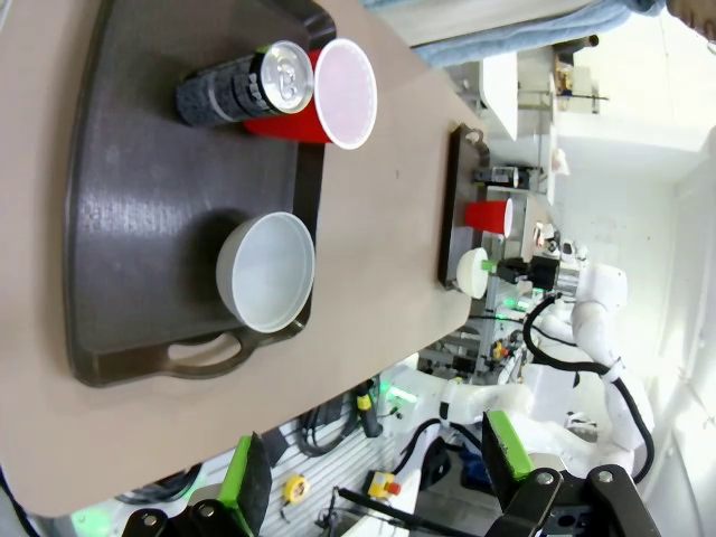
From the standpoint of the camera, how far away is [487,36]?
61.6 centimetres

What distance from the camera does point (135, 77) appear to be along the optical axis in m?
0.260

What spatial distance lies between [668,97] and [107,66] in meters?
4.988

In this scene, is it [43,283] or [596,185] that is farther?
[596,185]

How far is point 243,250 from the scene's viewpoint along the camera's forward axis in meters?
0.393

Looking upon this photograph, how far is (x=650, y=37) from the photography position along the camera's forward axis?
10.391 feet

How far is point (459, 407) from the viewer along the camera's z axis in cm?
101.3

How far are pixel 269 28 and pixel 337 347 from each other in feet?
1.425

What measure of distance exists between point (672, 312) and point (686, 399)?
4.332ft

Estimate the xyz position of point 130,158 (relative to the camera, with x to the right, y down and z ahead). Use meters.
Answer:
(-0.177, -0.091, 0.274)

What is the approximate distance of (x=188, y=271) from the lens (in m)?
0.344

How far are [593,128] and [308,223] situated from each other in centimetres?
428.1

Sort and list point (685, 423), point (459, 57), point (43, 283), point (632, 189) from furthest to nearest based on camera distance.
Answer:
point (632, 189)
point (685, 423)
point (459, 57)
point (43, 283)

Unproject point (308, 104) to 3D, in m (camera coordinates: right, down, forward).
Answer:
(-0.040, -0.136, 0.304)

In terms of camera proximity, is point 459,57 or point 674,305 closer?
point 459,57

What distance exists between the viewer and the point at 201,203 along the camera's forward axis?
0.345m

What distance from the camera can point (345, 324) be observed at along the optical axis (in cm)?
59.8

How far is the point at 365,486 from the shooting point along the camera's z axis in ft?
3.599

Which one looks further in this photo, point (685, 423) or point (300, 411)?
point (685, 423)

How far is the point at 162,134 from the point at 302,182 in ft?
0.605

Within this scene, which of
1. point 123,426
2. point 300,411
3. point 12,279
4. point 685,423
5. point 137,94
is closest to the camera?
point 12,279

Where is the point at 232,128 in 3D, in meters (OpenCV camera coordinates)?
(-0.120, -0.140, 0.359)

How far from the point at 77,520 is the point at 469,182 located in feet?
3.478
